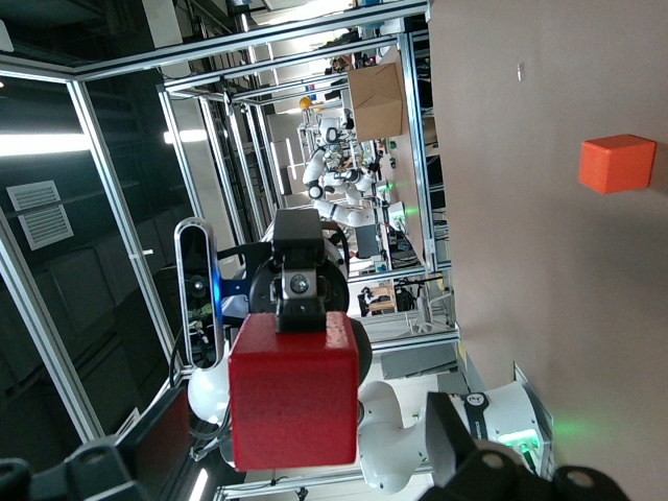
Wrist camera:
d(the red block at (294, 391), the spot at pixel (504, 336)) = 0.944 m
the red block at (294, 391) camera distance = 0.181 m
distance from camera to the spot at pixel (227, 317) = 0.355 m
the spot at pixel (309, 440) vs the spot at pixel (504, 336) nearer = The spot at pixel (309, 440)
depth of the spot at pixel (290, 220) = 0.294 m
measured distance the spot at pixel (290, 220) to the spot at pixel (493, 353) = 1.018 m
